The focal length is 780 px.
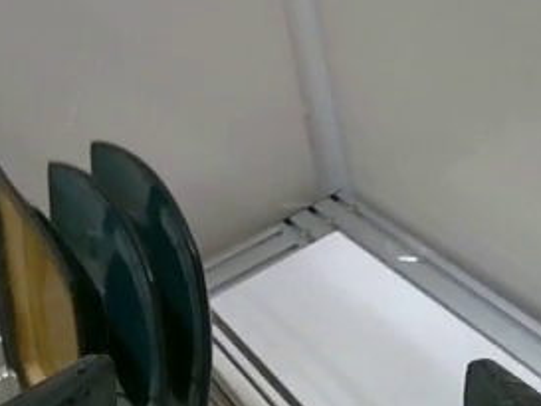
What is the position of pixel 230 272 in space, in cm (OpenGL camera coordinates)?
(-3.7, -6.6, -73.5)

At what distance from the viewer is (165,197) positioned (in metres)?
0.428

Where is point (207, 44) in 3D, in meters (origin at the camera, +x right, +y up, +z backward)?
(-0.056, 0.142, -0.726)

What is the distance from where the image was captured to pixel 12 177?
0.673 m

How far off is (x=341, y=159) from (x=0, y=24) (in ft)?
1.167

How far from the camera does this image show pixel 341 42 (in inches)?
28.48

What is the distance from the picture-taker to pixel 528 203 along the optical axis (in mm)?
585

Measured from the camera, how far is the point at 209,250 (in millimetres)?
814

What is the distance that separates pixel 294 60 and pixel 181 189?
0.169 metres

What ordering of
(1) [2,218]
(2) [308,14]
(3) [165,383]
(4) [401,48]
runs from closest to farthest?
(3) [165,383] < (1) [2,218] < (4) [401,48] < (2) [308,14]

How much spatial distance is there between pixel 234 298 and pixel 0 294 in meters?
0.222

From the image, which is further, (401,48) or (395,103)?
(395,103)

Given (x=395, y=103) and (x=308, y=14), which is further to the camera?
(x=308, y=14)

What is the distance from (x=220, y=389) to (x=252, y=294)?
126mm

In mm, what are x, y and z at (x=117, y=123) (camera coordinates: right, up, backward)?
(-134, 69, -708)

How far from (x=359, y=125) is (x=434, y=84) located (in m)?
0.147

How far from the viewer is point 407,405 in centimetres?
55.9

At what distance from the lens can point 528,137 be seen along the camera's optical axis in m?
0.552

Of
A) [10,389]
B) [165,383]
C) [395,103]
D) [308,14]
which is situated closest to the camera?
[165,383]

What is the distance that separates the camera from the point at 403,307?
2.112ft

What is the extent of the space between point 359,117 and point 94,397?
642 mm

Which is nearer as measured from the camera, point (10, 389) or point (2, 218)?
point (2, 218)

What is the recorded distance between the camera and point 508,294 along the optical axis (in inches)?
25.40
